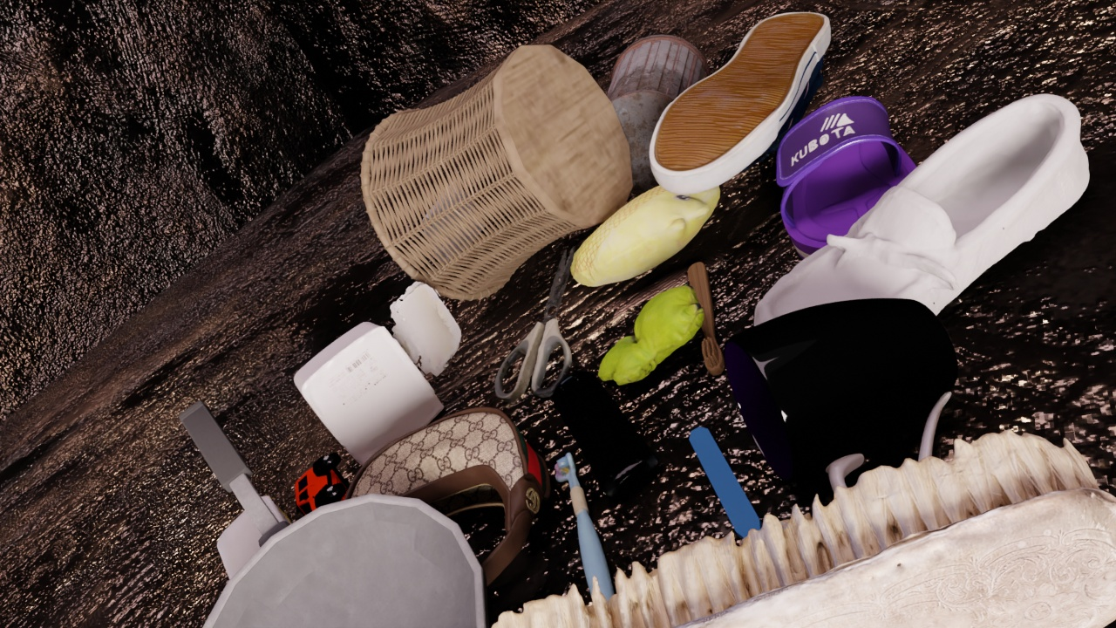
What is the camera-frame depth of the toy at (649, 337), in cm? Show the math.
Opposite edges: (599, 378), (696, 297)
Real span parallel to the image plane ≈ 9.6 cm
Span in pixels = √((696 − 599)² + (378 − 297)²) = 126 px
Focal length ≈ 800 px
Distance = focal length × real span / span in pixels = 800 × 9.6 / 126 = 61.0 cm
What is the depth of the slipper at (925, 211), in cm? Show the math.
Opposite edges: (761, 323), (1048, 95)
Real span parallel to the image plane ≈ 22.9 cm
Span in pixels = √((1048 − 761)² + (323 − 95)²) = 367 px
Distance = focal length × real span / span in pixels = 800 × 22.9 / 367 = 49.9 cm
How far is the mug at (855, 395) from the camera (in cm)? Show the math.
Opposite edges: (746, 426), (952, 344)
Real span parallel to the image plane ≈ 11.6 cm
Span in pixels = √((952 − 746)² + (426 − 344)²) = 222 px
Distance = focal length × real span / span in pixels = 800 × 11.6 / 222 = 41.8 cm
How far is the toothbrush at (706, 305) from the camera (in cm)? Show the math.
Opposite edges: (694, 262), (717, 376)
Real span parallel to the image plane ≈ 9.1 cm
Span in pixels = √((717 − 694)² + (376 − 262)²) = 116 px
Distance = focal length × real span / span in pixels = 800 × 9.1 / 116 = 62.8 cm
